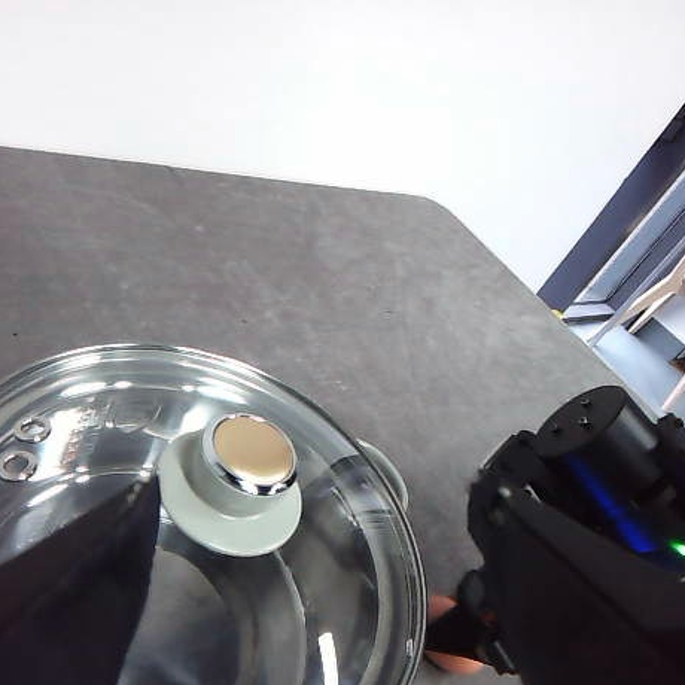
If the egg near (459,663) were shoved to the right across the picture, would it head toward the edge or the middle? the edge
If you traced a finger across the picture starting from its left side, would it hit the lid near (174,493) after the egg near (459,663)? no
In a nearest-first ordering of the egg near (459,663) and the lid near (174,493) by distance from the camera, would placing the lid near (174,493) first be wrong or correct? correct
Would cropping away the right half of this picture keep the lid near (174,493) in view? yes
